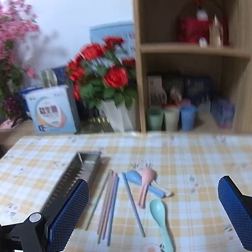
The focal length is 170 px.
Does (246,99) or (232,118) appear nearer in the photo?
(246,99)

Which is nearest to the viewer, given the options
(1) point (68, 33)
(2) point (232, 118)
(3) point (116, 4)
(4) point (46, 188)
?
(4) point (46, 188)

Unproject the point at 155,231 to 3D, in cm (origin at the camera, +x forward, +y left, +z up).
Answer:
(33.8, -6.0, -23.7)

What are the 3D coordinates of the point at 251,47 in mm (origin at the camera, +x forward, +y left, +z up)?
(463, -440, 298)

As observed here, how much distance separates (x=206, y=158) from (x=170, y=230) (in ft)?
0.97

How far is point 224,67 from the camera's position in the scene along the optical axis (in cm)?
76.4

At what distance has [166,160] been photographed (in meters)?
0.56

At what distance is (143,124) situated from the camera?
68.4 cm

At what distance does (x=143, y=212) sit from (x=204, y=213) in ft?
0.49

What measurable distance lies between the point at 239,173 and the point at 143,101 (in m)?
0.42

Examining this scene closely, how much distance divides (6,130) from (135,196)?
1.11 meters

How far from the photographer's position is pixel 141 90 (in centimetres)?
62.0

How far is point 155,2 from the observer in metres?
0.72

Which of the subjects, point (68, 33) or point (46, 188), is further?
point (68, 33)

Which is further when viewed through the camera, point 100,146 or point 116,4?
point 116,4

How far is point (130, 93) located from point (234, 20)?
56.3cm

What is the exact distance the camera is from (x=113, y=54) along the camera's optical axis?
0.58m

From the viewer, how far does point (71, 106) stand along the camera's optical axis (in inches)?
32.66

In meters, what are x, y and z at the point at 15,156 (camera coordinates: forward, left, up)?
(0.692, 0.524, -0.131)

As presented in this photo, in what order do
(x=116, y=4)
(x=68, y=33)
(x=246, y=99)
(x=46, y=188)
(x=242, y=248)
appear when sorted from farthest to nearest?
(x=68, y=33) → (x=116, y=4) → (x=246, y=99) → (x=46, y=188) → (x=242, y=248)

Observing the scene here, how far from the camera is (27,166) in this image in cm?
61.6

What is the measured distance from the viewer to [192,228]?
12.85 inches

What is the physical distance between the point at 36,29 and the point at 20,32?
0.15m
